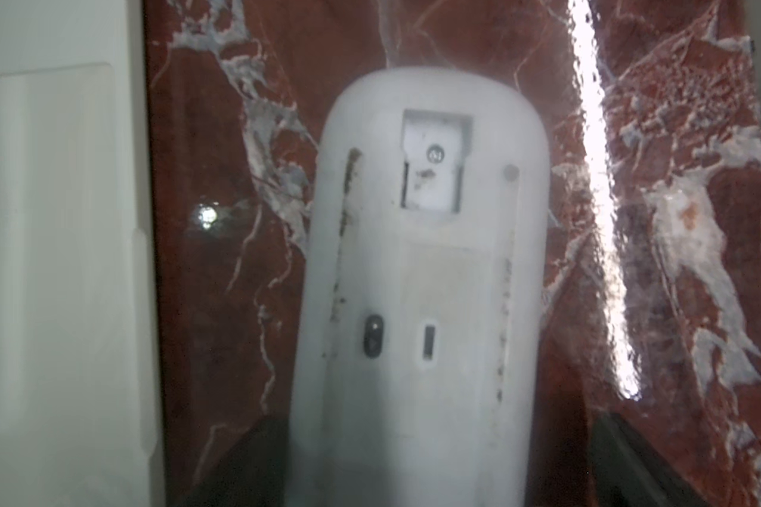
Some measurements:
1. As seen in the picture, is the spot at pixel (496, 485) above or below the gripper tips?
below
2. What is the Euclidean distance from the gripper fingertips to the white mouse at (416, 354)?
26 millimetres
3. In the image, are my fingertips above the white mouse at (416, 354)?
no
